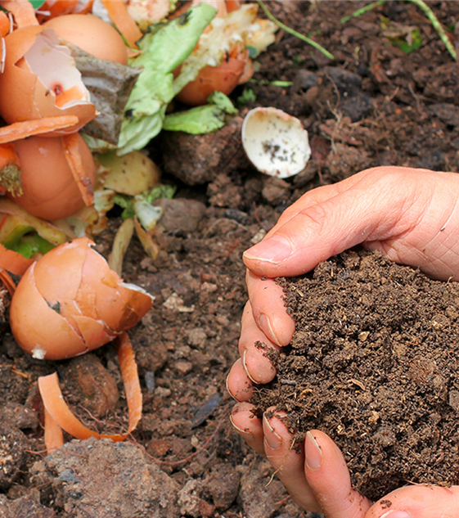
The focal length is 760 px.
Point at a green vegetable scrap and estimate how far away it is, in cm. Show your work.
Pixel: (202, 116)
Edges: (164, 128), (233, 106)
Size in pixels = sqrt((233 - 164)**2 + (128 - 106)**2) = 72 px
Real size ~ 3.3 cm
Depth = focal length * real size / size in pixels = 760 * 3.3 / 72 = 34.8 cm
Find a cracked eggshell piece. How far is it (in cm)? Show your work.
Pixel: (72, 303)
Edges: (10, 321), (141, 288)
Size in pixels = sqrt((141 - 10)**2 + (321 - 288)**2) = 135 px
Real size ~ 4.8 cm
Depth = focal length * real size / size in pixels = 760 * 4.8 / 135 = 27.0 cm
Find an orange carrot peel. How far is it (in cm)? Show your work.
Pixel: (70, 418)
Edges: (45, 427), (137, 373)
Size in pixels = sqrt((137 - 45)**2 + (427 - 373)**2) = 107 px
Real size ~ 3.8 cm
Depth = focal length * real size / size in pixels = 760 * 3.8 / 107 = 27.0 cm
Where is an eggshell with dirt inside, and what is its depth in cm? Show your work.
Pixel: (275, 142)
Edges: (249, 111), (301, 170)
Size in pixels = sqrt((301 - 249)**2 + (170 - 111)**2) = 79 px
Real size ~ 3.6 cm
Depth = focal length * real size / size in pixels = 760 * 3.6 / 79 = 34.6 cm
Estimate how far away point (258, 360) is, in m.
0.23
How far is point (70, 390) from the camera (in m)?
0.28
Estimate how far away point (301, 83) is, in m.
0.37
